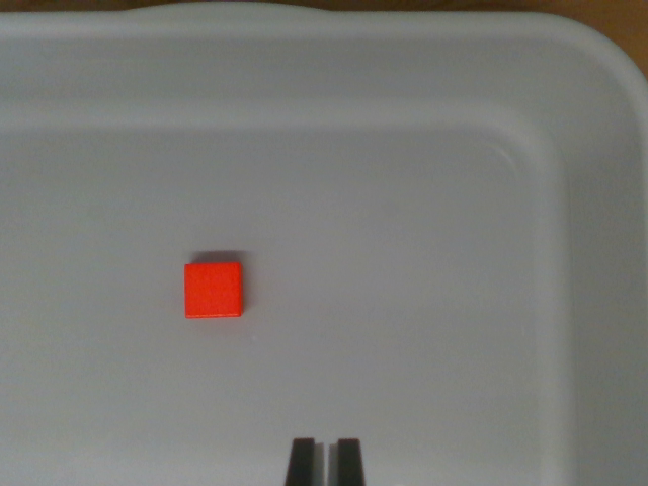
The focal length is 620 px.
Determine the distance from point x=358, y=347 to the white tray seen at x=567, y=122. (Unit: mm) Answer in a sentence. -> From point x=358, y=347 to the white tray seen at x=567, y=122 it is 246 mm.
Along the viewing direction, how far away is the white tray seen at x=567, y=122 (mm)? Answer in a sentence. -> The distance between the camera and the white tray seen at x=567, y=122 comes out to 486 mm.
What's the distance to point x=187, y=187 from the camera position (mm)? Tell me briefly. -> The distance from the camera to point x=187, y=187 is 521 mm.
Is distance camera to point x=319, y=65 smaller than 270 mm? -> no
Find the depth of point x=397, y=287. (Unit: mm) Tell me briefly. -> Point x=397, y=287 appears at a camera distance of 526 mm.
How far from the camera would you say point x=358, y=347 is (mm)? Tell me briefly. -> Measured from the camera, point x=358, y=347 is 522 mm away.
How far are point x=87, y=284 and point x=249, y=450 from each other (mm)? Tell me briefly. -> As the crow flies, point x=87, y=284 to point x=249, y=450 is 191 mm.
Between point x=397, y=287 and point x=559, y=342, what's the distance (mm)? Tell me briefly. -> The distance from point x=397, y=287 to point x=559, y=342 is 143 mm.
